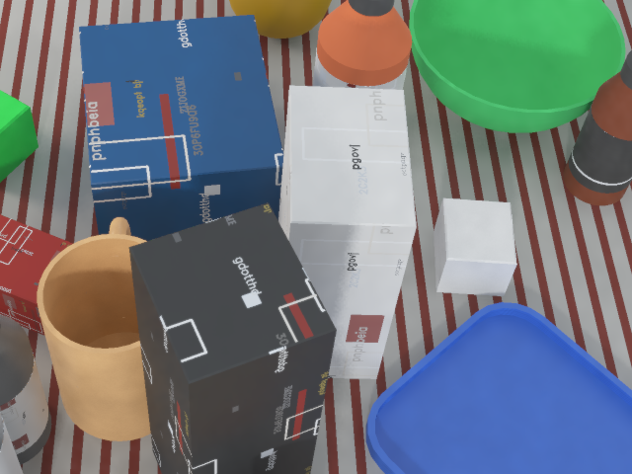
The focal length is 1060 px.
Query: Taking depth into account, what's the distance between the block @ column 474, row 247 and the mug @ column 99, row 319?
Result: Close to 0.24m.
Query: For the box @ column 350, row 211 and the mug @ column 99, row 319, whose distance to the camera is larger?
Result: The mug, I'd say.
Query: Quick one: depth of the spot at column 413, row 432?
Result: The spot at column 413, row 432 sits about 0.65m away.
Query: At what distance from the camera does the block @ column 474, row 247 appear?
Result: Maybe 0.69m.
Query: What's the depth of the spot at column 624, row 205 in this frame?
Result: About 0.77m from the camera.
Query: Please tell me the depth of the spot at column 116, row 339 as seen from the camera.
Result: 0.67m, roughly.
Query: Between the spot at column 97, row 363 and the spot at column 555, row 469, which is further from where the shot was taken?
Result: It's the spot at column 555, row 469.
